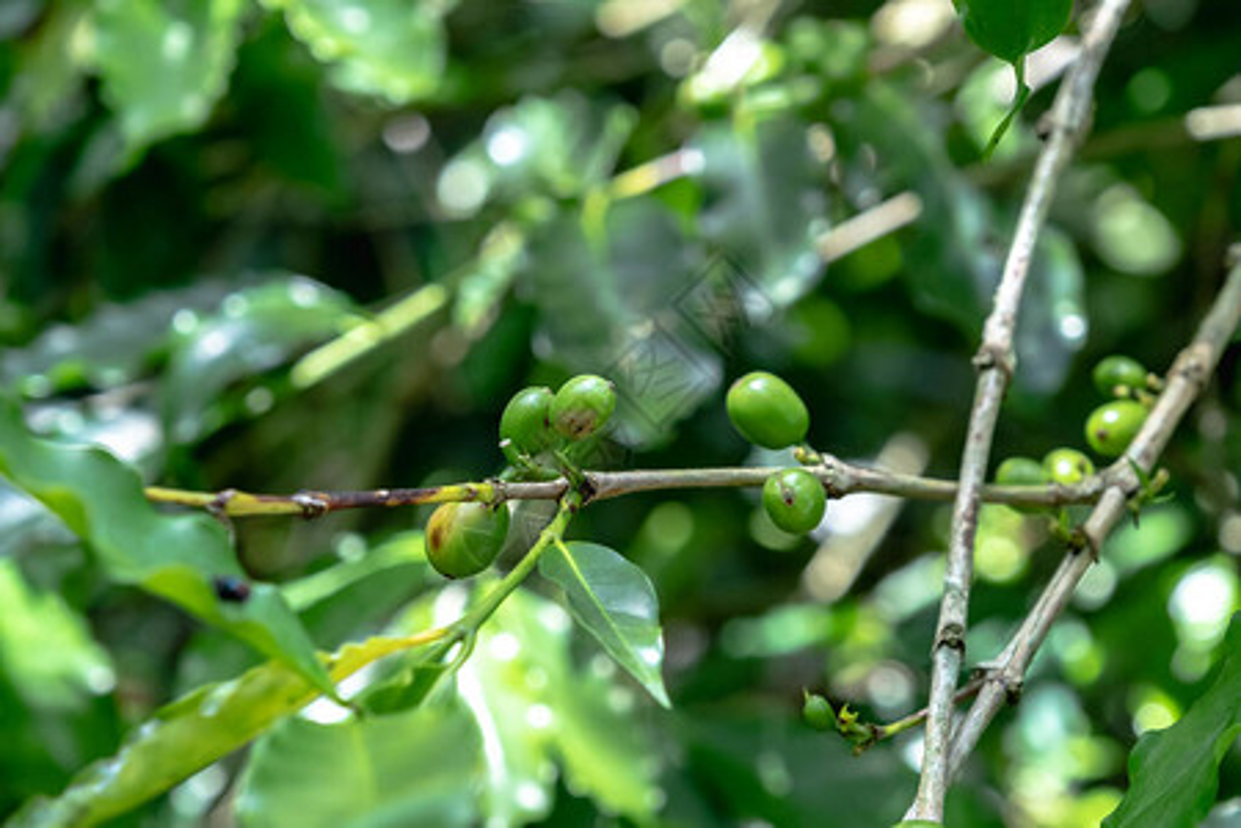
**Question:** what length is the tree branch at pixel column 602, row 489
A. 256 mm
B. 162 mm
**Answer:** B.

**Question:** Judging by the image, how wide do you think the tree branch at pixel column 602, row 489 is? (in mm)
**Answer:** 4 mm

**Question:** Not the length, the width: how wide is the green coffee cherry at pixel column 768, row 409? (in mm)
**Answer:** 12 mm

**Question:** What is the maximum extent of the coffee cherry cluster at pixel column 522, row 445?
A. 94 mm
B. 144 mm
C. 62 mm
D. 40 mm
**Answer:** D.

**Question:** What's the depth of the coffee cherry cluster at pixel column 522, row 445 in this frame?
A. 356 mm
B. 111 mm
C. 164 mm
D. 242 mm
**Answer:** A.

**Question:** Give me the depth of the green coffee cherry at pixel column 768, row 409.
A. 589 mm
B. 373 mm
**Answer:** B.

